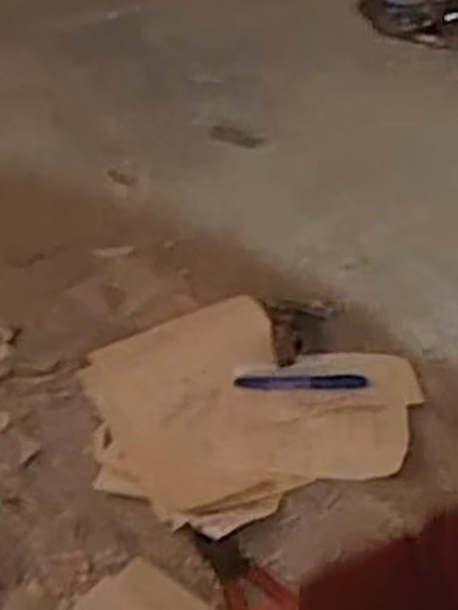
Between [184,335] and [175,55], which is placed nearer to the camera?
[184,335]

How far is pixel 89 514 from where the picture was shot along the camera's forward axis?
90.9 centimetres

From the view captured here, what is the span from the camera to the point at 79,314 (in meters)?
1.138

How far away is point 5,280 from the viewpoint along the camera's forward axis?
1185 millimetres

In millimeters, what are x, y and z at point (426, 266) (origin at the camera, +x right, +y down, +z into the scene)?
(238, -46, 1177)

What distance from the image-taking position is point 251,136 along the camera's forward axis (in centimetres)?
142.8

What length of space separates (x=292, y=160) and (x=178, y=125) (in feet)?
0.852

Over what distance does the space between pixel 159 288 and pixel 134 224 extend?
14.6 centimetres

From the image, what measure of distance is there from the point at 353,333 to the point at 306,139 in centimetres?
42.0

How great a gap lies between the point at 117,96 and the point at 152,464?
766 mm

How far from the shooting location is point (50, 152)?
1.516 meters

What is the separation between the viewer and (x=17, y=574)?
876 millimetres

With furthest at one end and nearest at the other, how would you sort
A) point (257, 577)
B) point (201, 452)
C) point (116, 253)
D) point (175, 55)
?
point (175, 55) → point (116, 253) → point (201, 452) → point (257, 577)

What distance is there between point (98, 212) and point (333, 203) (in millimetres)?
312

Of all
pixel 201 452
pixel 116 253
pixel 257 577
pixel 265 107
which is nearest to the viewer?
pixel 257 577

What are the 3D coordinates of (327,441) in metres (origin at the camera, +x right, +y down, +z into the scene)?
(0.095, 0.132, 0.940)

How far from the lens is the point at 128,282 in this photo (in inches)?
46.73

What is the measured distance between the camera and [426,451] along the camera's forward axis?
3.027 ft

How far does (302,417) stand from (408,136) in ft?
1.701

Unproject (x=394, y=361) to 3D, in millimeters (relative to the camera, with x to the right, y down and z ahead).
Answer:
(173, 59, 1018)

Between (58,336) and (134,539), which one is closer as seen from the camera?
(134,539)

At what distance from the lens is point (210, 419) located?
97.6 cm
